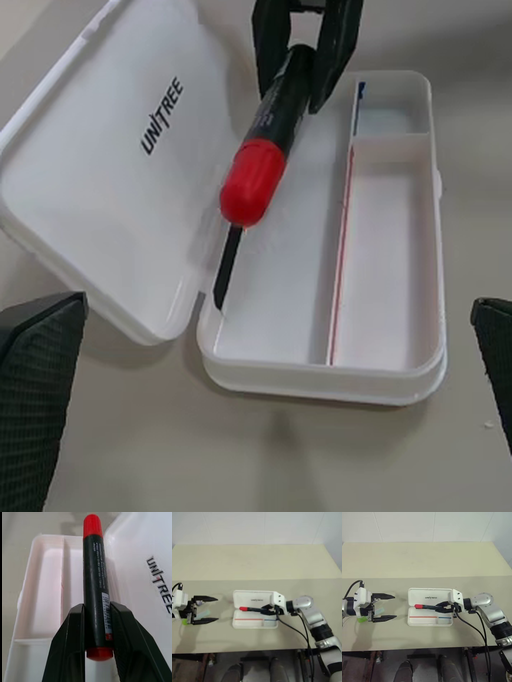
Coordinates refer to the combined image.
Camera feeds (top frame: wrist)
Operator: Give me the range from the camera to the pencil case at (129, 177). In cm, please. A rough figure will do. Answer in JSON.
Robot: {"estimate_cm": 23}
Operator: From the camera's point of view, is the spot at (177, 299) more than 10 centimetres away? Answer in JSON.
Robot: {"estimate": true}
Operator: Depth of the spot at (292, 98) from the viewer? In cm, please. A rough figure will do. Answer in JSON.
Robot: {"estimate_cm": 24}
